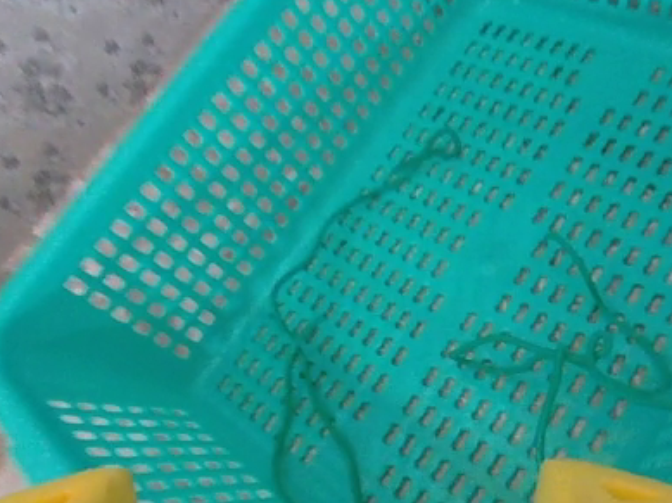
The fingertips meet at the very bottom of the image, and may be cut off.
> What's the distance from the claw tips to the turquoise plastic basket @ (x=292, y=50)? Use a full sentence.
The straight-line distance between the gripper tips and the turquoise plastic basket @ (x=292, y=50) is 27.0 cm.
